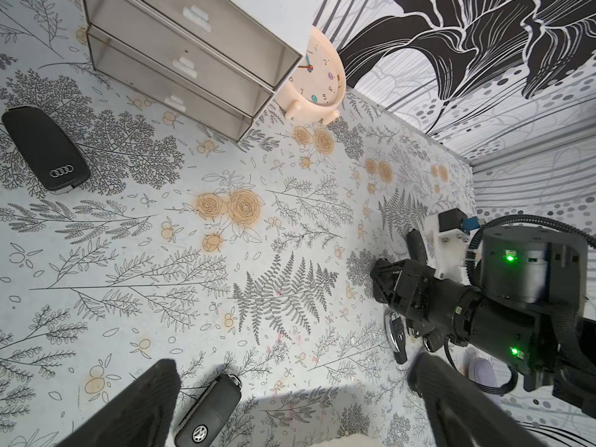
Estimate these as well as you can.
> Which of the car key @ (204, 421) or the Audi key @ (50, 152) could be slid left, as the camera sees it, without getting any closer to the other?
the Audi key
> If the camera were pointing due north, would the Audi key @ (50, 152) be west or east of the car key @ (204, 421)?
west
